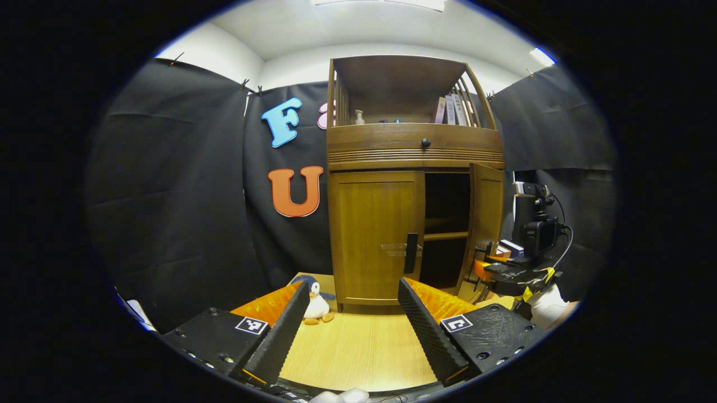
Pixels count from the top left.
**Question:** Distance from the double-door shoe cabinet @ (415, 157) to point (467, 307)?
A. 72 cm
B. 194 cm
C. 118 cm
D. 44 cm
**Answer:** D

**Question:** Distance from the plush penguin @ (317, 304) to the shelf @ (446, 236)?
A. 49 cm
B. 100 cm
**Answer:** A

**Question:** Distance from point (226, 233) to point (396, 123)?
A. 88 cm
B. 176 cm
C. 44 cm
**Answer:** A

